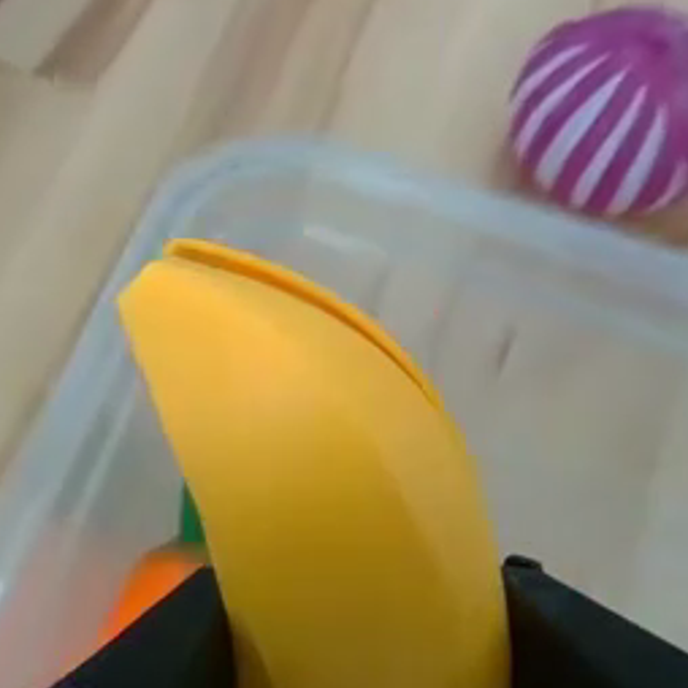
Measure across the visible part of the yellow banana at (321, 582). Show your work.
Physical size ~ 2.8 cm
Opposite edges: (224, 596), (500, 559)
Apparent size = sqrt((500 - 224)**2 + (596 - 559)**2) = 278 px
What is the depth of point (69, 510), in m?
0.21
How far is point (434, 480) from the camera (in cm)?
8.2
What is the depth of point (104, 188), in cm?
24.0
